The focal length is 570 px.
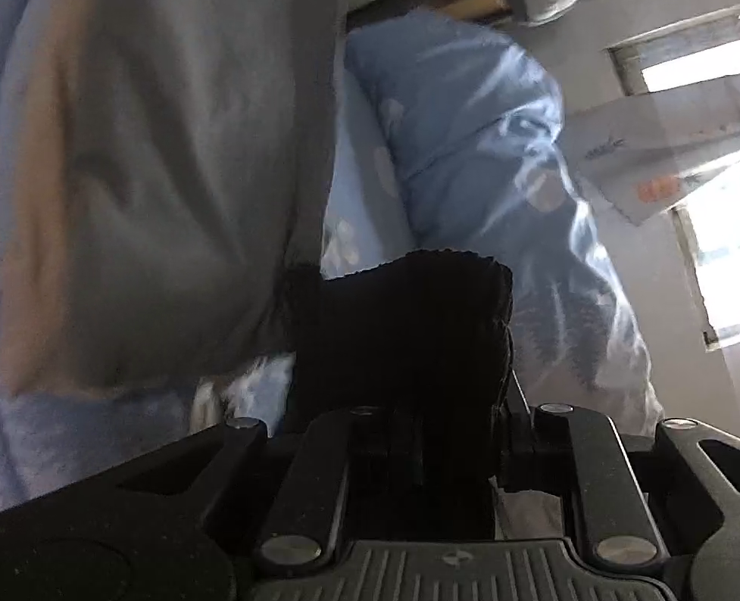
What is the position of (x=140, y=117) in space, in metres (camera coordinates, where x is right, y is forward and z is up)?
(-0.138, 0.304, 0.103)

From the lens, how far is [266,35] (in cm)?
39.7

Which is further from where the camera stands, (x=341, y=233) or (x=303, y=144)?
(x=341, y=233)

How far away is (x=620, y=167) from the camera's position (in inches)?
53.19

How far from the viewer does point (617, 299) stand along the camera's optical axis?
37.01 inches

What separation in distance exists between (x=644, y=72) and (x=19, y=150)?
157.3cm

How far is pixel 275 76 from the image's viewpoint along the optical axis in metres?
0.408

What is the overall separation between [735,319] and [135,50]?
1631 mm

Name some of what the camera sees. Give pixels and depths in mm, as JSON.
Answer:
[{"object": "grey pillow", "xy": [151, 157], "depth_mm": 315}, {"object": "light blue patterned quilt", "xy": [487, 141], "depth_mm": 883}]

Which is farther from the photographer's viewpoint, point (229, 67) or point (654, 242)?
point (654, 242)

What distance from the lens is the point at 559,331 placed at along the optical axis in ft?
2.907

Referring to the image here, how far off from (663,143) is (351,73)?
856mm

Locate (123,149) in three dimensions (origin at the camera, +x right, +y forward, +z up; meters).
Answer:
(-0.145, 0.299, 0.083)

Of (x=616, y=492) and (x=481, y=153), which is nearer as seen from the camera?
(x=616, y=492)

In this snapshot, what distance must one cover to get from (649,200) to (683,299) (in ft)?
1.003

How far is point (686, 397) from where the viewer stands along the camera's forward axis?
1434 mm

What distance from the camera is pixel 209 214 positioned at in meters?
0.353

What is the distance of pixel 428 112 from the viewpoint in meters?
0.900
